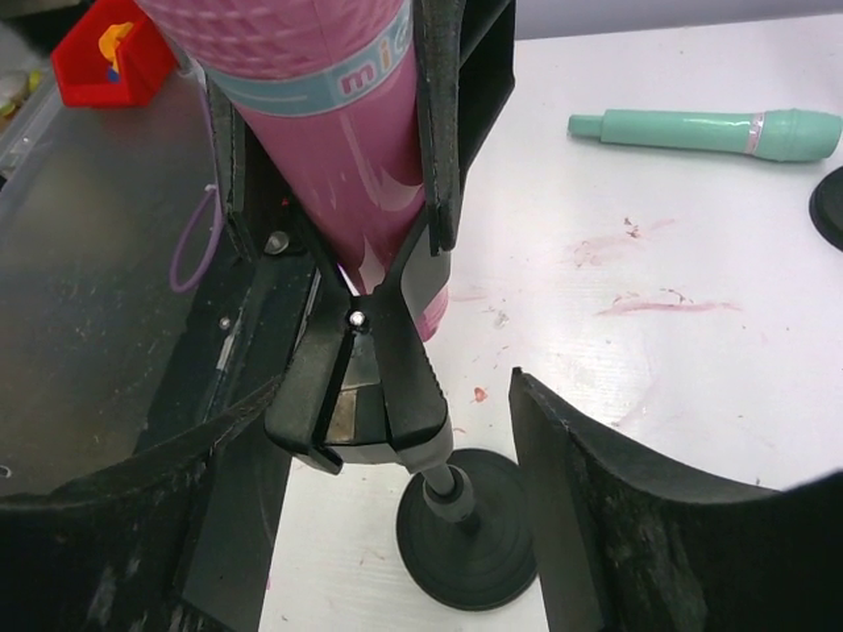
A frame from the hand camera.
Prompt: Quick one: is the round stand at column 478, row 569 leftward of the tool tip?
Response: No.

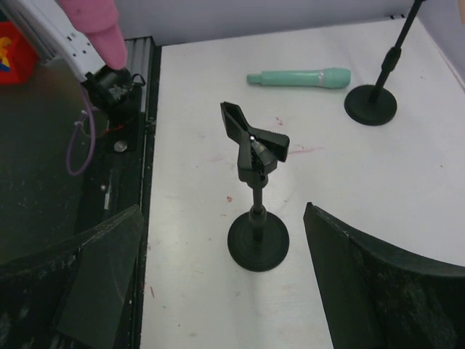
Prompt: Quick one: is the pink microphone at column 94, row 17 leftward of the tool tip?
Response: Yes.

